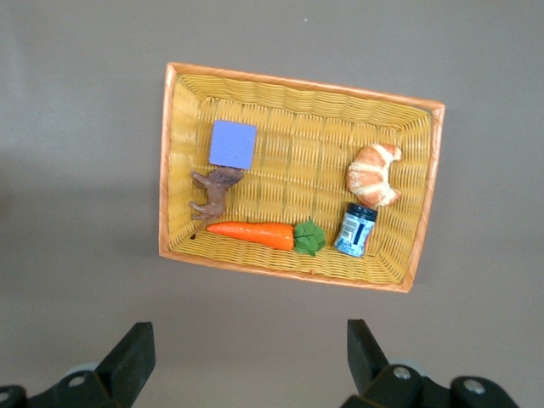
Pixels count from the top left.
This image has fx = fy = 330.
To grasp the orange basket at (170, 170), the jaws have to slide left.
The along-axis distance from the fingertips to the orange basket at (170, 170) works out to 32.8 centimeters.
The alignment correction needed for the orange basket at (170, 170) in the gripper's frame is 13.7 centimeters to the left and 7.3 centimeters up.
